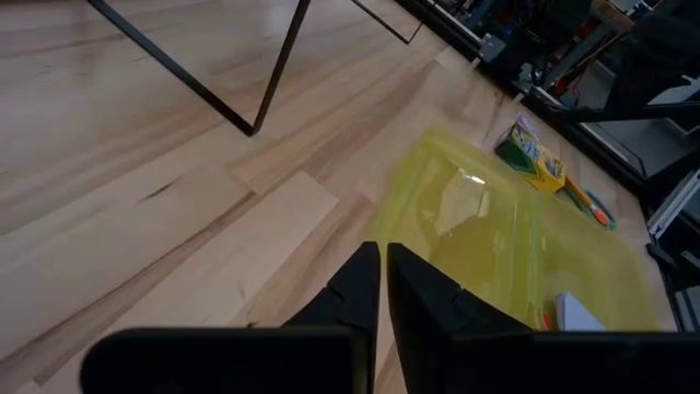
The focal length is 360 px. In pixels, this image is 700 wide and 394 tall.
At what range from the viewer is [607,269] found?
0.422 m

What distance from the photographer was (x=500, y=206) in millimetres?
401

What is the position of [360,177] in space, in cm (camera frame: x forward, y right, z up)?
(33.1, 0.7, 2.1)

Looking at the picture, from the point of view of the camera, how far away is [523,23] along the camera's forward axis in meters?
0.625

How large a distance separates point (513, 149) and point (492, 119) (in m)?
0.101

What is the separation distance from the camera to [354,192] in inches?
12.46

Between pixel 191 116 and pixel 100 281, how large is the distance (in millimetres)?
145

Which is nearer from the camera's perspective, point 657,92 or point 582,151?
point 657,92

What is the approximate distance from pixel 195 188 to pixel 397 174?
19.6 cm

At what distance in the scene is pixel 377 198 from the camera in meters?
0.326

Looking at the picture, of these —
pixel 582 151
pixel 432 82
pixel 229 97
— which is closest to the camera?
pixel 229 97

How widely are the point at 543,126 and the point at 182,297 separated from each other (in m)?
0.687

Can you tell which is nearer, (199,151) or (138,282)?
(138,282)

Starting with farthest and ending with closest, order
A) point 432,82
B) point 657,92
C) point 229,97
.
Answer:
point 432,82
point 657,92
point 229,97

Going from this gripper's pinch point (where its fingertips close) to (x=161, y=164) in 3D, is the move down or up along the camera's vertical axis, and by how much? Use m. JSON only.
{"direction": "up", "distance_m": 0.044}

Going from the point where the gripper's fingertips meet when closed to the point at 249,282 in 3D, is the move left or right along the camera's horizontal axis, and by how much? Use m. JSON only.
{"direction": "left", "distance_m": 0.075}

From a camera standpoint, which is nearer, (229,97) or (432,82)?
(229,97)

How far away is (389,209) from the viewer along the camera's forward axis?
321 millimetres

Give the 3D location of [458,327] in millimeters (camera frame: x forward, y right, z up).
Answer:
(59, 18, -21)

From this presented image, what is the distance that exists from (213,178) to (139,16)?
19.1 centimetres

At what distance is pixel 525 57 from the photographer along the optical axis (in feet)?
2.156

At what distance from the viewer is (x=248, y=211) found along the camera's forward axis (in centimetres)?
25.3

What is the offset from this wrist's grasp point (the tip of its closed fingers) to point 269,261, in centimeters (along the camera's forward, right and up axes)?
(12.8, -6.6, -2.2)

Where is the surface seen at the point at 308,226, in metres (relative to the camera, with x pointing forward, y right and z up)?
(0.270, -0.033, -0.019)

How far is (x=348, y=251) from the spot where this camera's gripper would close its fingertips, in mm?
165

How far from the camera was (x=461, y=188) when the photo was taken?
1.288 ft

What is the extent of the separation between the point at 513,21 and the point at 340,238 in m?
0.595
